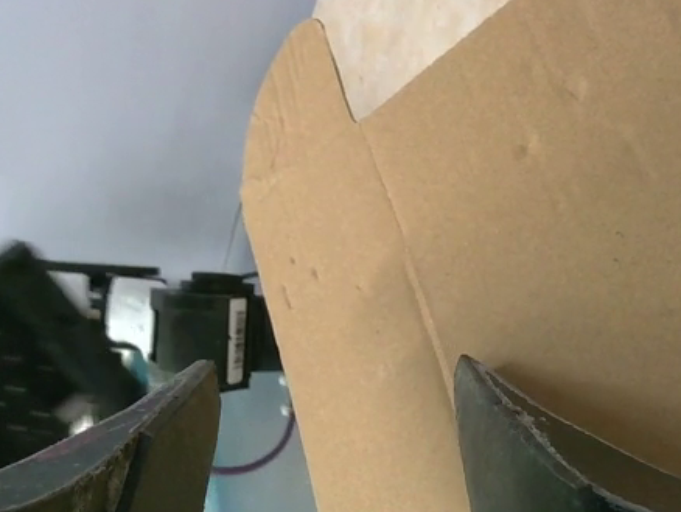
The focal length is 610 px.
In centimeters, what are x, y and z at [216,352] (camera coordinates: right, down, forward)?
(-8.6, 6.7, 42.4)

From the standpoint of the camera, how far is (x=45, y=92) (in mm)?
629

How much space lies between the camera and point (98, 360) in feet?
0.918

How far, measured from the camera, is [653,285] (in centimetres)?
12.2

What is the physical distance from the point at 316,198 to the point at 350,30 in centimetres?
36.1

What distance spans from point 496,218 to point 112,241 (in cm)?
69.7

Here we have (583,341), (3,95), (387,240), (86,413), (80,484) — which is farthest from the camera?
(3,95)

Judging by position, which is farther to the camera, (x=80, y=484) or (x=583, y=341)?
(x=583, y=341)

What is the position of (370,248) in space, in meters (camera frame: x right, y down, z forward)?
(0.009, -0.002, 0.178)

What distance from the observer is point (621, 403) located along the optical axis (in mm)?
122

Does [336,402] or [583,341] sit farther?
[336,402]

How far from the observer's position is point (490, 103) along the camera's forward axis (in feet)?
0.522

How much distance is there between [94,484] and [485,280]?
10.2cm

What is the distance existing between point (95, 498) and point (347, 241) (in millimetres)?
121

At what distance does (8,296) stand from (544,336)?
24.2 cm

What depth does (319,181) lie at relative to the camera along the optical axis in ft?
0.650

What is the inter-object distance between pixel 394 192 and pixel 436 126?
0.021m

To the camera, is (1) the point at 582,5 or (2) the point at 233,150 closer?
(1) the point at 582,5

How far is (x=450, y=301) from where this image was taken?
0.156m

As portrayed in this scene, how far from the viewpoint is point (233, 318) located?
0.430 metres

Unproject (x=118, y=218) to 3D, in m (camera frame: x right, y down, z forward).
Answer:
(-0.269, -0.045, 0.749)

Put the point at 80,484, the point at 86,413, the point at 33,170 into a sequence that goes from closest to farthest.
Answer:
the point at 80,484, the point at 86,413, the point at 33,170

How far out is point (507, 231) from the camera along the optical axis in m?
0.148
